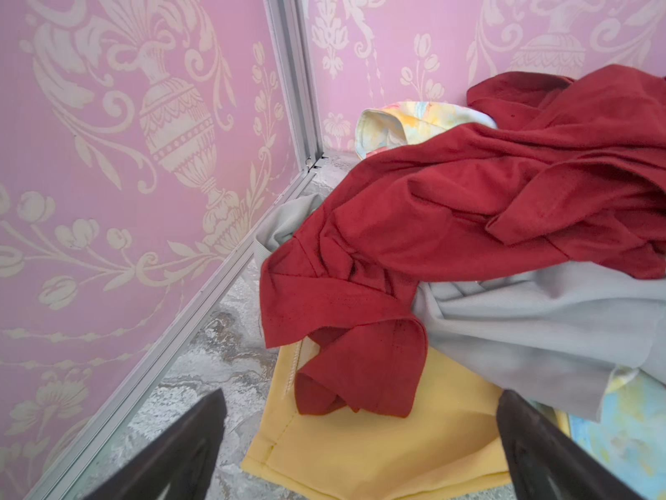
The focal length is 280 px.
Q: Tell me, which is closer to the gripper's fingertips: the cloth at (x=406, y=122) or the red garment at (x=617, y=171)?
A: the red garment
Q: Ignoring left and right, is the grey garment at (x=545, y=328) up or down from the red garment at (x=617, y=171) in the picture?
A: down
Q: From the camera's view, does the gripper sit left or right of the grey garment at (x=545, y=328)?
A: left
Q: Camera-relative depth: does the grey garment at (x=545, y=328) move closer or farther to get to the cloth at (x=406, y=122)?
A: farther
